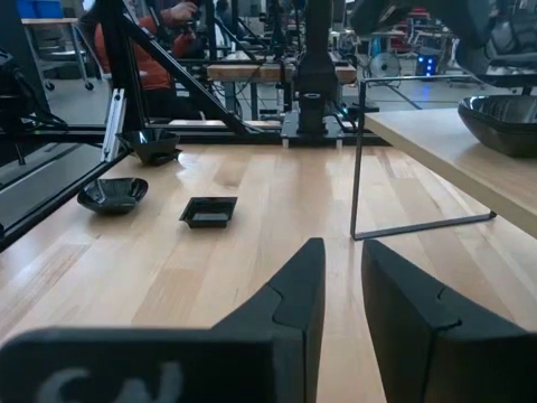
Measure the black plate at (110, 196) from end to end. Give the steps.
Real size ≈ 9.0 cm
Opposite edges: (77, 196), (143, 196)
Apparent size = 143 − 77 = 66 px
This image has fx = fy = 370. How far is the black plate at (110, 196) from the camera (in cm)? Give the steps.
Depth = focal length × real size ÷ apparent size = 370 × 9.0 ÷ 66 = 50.5 cm
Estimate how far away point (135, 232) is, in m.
0.48
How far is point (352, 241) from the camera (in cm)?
46.5
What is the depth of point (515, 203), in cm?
20.7
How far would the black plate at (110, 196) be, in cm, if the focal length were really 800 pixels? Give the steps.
Depth = focal length × real size ÷ apparent size = 800 × 9.0 ÷ 66 = 109.1 cm
